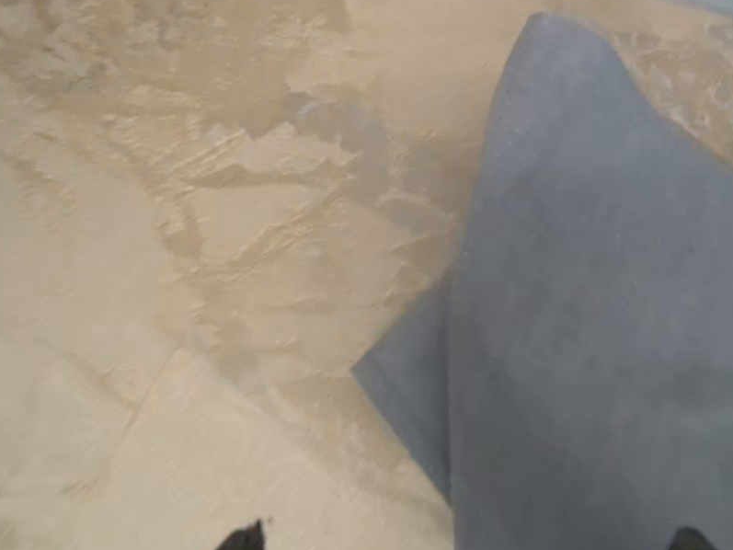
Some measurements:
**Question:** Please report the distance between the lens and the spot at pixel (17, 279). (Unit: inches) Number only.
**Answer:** 8.2

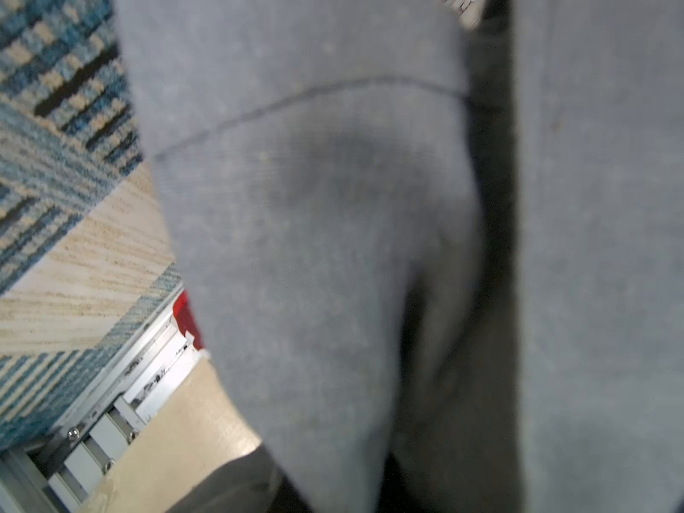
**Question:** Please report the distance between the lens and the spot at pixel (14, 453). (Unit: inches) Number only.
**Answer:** 10.5

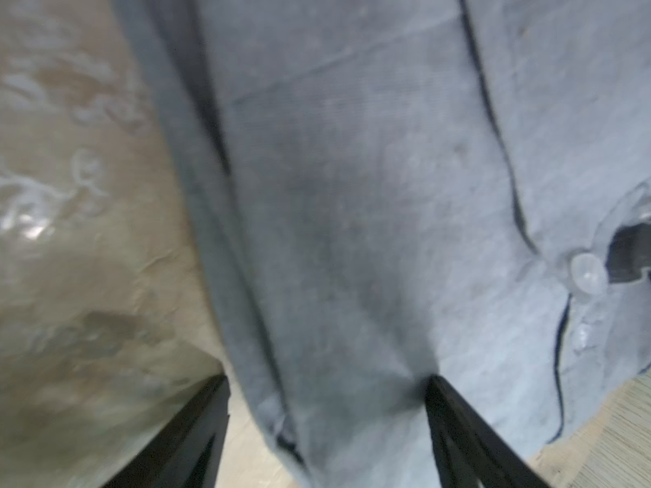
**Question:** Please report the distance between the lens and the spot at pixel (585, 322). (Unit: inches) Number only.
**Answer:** 4.9

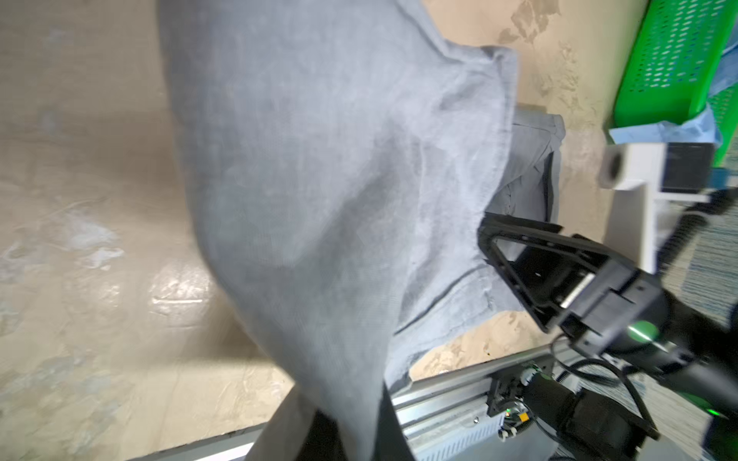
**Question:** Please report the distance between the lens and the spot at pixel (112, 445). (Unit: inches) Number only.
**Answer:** 6.6

